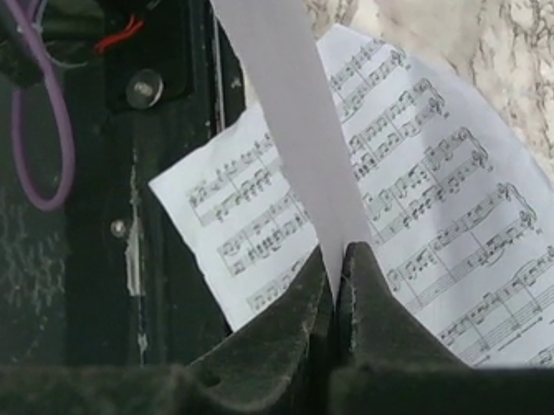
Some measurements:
**Question:** Would point column 181, row 214 be farther from the viewpoint than point column 526, row 220?
**Answer:** Yes

**Question:** between point column 440, row 57 and point column 57, row 228 which is further from camera
Answer in a sentence.
**Answer:** I think point column 57, row 228.

**Question:** Estimate how far point column 181, row 214 lies from point column 57, row 228 in the physical scene. Tell me briefly.
**Answer:** Straight line: 0.107 m.

**Question:** What depth does the camera see point column 382, row 4 at? Answer in a sentence.
**Answer:** That's 0.419 m.

**Question:** distance camera point column 409, row 75
Tell me briefly.
**Answer:** Roughly 0.400 m from the viewpoint.

